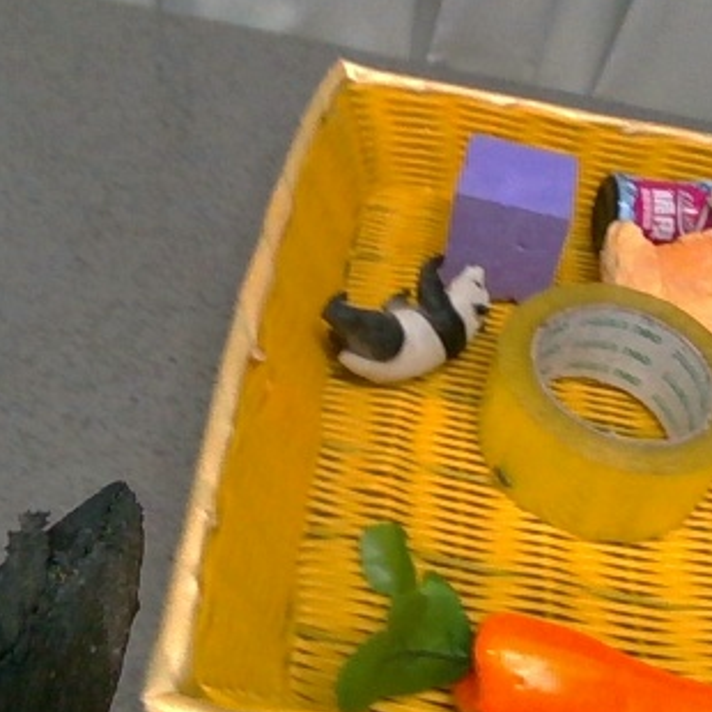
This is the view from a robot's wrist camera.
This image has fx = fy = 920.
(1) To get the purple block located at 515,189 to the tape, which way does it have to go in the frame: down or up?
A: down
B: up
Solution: A
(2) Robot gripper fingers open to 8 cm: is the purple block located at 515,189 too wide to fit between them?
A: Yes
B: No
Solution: B
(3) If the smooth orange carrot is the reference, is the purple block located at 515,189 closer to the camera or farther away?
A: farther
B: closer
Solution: A
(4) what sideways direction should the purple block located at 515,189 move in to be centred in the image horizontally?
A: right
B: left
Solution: B
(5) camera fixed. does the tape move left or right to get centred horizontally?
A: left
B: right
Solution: A
